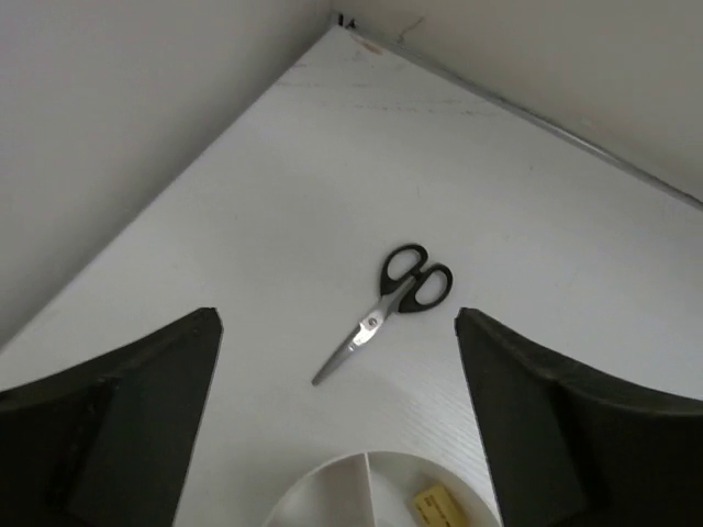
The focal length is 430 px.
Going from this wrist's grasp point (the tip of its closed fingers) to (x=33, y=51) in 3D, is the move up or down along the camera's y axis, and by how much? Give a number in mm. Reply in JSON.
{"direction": "up", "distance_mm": 156}

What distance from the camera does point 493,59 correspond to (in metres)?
0.501

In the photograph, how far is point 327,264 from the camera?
0.394 m

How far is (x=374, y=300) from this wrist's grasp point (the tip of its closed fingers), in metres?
0.236

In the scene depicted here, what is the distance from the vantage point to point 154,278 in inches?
14.64

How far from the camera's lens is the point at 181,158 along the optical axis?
0.438m

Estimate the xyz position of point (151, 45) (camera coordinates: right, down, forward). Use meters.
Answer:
(-0.168, -0.185, 0.350)

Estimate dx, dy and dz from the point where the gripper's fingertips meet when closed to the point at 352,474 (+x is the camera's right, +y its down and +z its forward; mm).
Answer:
(4, 107, 107)

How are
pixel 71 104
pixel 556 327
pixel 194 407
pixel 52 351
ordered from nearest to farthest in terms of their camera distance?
pixel 194 407 → pixel 71 104 → pixel 52 351 → pixel 556 327

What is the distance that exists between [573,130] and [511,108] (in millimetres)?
79

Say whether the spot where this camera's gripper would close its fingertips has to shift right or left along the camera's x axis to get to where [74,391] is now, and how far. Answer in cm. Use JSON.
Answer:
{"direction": "left", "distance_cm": 4.6}

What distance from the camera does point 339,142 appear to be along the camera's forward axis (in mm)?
456

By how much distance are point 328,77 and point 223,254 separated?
9.87 inches

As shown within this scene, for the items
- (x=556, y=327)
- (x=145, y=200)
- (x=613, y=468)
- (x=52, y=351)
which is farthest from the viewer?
(x=145, y=200)

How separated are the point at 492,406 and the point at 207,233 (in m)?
0.337

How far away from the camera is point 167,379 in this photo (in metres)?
0.110

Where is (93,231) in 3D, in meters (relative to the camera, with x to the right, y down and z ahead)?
(-0.238, -0.035, 0.389)

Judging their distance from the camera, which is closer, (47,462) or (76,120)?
(47,462)

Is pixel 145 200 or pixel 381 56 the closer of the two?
pixel 145 200

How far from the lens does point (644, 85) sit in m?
0.433

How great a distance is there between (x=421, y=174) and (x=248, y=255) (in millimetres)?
196

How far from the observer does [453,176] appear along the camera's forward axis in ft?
1.483

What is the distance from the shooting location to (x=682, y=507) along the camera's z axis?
0.053 meters

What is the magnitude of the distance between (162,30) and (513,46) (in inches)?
14.27

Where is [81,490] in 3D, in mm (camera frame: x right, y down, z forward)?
(-49, 39, 76)

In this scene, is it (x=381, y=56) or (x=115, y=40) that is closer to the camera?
(x=115, y=40)
